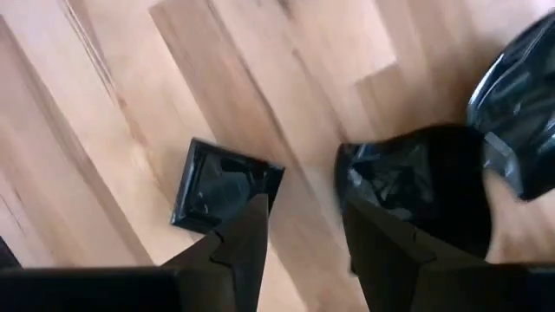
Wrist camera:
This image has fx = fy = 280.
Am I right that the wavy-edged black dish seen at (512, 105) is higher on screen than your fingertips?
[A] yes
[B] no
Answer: A
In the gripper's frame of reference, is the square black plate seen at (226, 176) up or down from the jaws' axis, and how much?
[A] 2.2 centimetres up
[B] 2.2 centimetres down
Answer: B
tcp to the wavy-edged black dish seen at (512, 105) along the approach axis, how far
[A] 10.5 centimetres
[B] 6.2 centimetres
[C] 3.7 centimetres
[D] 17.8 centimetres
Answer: B
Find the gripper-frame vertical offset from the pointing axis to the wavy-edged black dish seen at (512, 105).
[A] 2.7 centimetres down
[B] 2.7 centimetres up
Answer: B
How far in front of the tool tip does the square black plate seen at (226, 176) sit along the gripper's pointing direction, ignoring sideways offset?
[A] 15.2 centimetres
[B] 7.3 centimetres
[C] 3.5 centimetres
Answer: B
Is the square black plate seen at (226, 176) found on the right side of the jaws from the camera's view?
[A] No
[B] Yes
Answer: A
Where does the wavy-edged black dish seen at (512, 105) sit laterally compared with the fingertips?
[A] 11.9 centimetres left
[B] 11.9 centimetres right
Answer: B
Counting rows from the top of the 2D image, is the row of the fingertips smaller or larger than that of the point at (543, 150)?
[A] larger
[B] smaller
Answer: A
